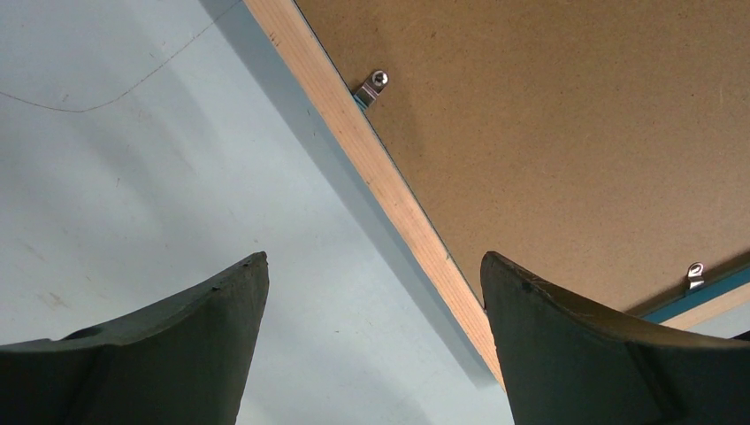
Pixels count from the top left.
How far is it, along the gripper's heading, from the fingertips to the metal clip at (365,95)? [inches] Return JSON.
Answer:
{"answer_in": 2.3}
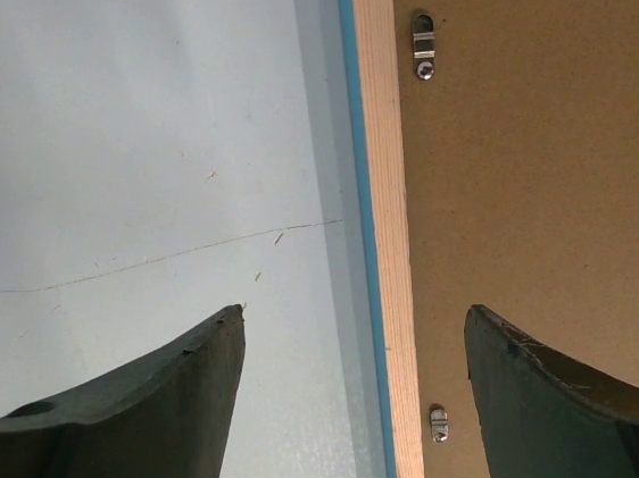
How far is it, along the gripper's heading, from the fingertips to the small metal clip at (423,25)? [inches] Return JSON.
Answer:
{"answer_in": 4.3}
